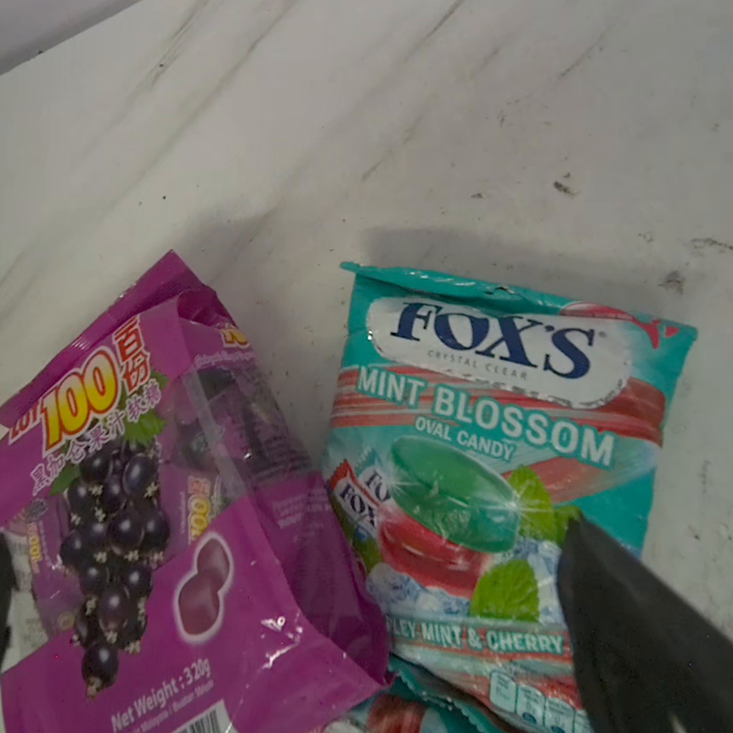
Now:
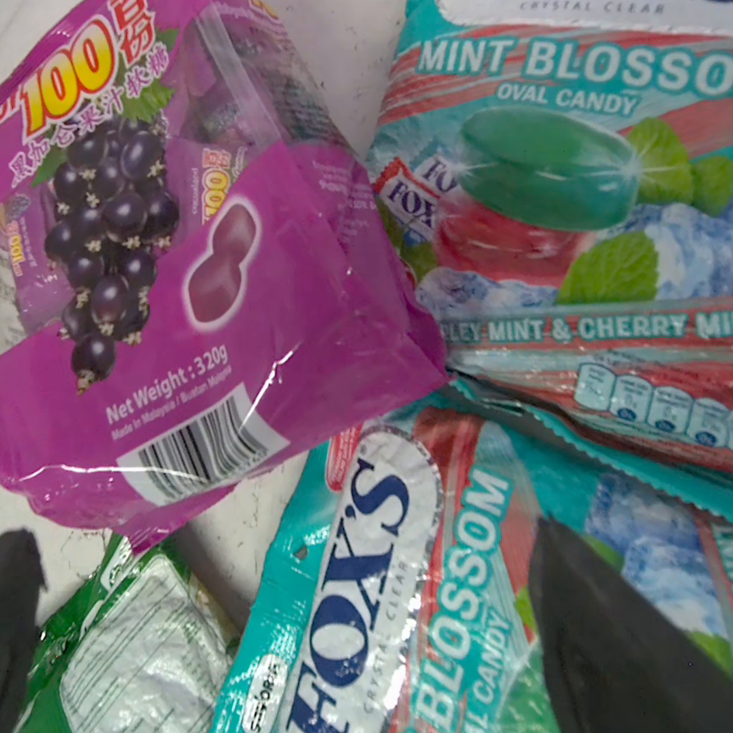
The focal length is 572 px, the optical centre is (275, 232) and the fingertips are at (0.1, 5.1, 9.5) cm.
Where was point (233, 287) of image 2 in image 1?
[214, 610]
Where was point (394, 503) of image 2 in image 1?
out of view
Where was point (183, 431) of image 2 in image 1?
out of view
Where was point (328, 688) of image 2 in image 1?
out of view
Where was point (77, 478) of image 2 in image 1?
out of view
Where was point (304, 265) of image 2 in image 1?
[267, 601]
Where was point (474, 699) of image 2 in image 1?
out of view
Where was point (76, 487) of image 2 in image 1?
out of view
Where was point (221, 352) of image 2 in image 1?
[205, 665]
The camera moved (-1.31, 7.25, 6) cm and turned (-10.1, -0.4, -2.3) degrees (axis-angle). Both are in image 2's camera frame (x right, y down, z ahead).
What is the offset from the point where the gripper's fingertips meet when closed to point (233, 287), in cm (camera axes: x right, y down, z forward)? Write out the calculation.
In image 1: (214, 610)
Lens distortion: small, but non-square pixels can throw off triangulation
Depth ≈ 16.2 cm
Right of the camera = (x - centre x) · depth / focal length = (233 - 275) · 16.2 / 572 = -1.2 cm
Down from the camera = (y - centre y) · depth / focal length = (287 - 232) · 16.2 / 572 = 1.6 cm
From the fingertips = (right, down, depth) - fingertips = (-1.2, 1.6, 16.2) - (0.1, 5.1, 9.5) = (-1.3, -3.5, 6.7) cm
Between the fingers? no
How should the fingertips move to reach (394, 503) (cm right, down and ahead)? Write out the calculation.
In image 1: out of view, so can't triangulate
Depth ≈ 16.7 cm
Right of the camera ≈ 3.5 cm
Down from the camera ≈ 7.4 cm
From the fingertips = (right, down, depth) - fingertips = (3.5, 7.4, 16.7) - (0.1, 5.1, 9.5) = (3.4, 2.3, 7.2) cm
Between the fingers? no
